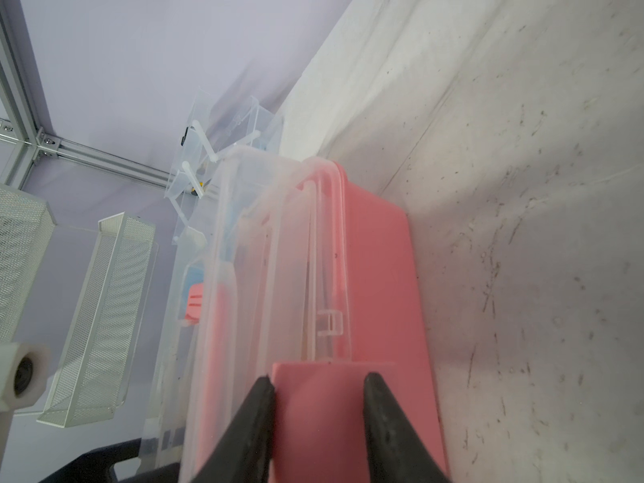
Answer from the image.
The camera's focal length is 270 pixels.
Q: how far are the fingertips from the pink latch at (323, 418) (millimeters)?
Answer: It measures 12 mm.
